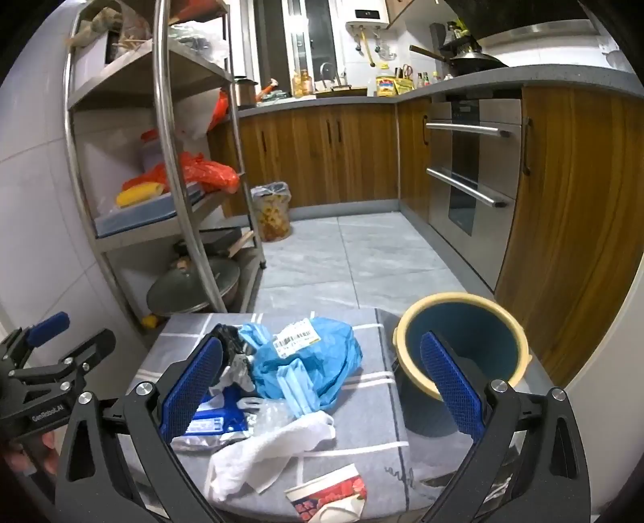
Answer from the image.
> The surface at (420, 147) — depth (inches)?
That's 43.0 inches.
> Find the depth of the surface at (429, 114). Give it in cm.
I'd estimate 89.9 centimeters.
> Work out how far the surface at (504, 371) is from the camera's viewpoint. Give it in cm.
About 34.5 centimeters from the camera.
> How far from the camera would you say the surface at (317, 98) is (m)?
Estimated at 1.258 meters.
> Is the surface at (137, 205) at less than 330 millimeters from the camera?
No
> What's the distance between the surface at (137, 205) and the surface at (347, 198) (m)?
They're about 1.332 meters apart.
